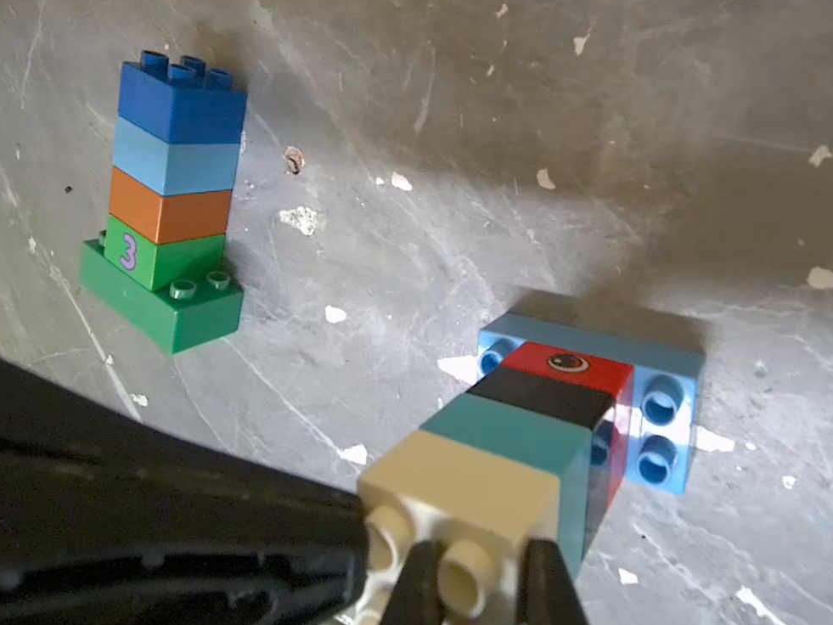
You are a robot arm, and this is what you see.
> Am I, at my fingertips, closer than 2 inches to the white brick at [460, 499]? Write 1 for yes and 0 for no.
1
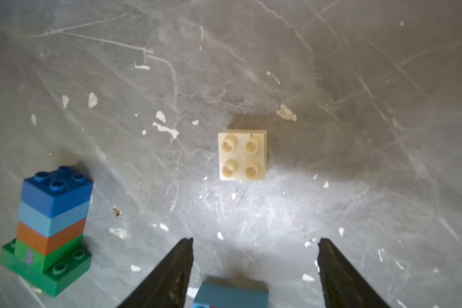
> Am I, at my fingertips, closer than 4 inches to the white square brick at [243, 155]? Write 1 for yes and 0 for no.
1
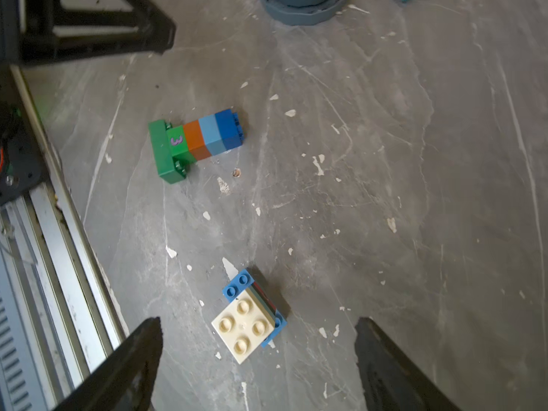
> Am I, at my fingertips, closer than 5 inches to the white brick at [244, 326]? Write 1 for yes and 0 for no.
1
